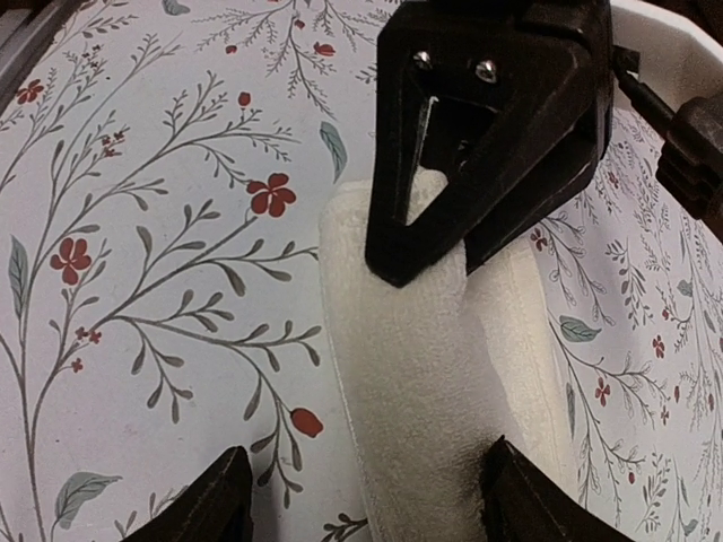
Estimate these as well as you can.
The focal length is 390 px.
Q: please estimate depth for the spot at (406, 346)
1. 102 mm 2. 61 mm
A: 1
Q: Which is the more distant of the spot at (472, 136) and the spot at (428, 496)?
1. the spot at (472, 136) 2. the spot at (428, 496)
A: 1
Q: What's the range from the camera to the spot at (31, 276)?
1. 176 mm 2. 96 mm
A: 2
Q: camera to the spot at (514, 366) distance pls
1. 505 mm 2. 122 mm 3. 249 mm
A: 2
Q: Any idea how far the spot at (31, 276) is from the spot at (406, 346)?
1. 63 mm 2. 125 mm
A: 2
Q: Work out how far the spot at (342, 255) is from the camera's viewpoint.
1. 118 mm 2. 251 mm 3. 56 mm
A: 1
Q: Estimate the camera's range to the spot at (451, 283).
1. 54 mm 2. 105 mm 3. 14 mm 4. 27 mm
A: 2
